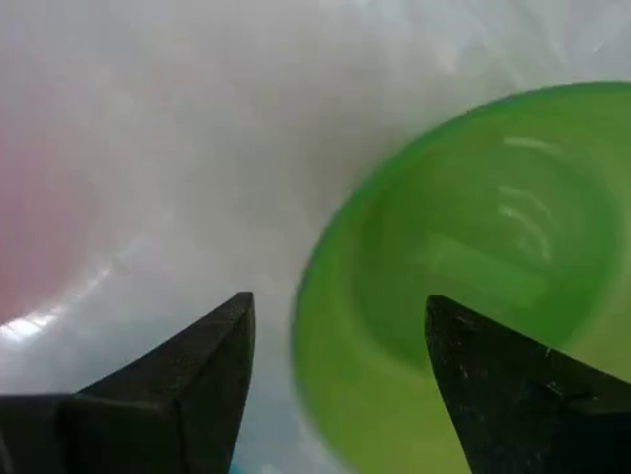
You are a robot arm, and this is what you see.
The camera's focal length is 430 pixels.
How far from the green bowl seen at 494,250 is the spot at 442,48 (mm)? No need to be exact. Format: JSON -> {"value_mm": 70}
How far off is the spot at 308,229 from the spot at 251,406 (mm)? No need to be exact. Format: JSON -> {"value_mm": 84}
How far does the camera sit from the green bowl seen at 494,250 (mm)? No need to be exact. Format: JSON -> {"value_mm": 152}
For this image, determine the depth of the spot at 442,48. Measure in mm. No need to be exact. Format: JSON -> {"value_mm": 129}
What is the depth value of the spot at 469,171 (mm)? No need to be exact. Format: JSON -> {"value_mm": 142}
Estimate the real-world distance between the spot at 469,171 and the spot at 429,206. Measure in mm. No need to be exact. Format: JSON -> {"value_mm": 17}
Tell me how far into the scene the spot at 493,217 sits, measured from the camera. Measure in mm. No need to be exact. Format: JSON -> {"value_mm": 147}
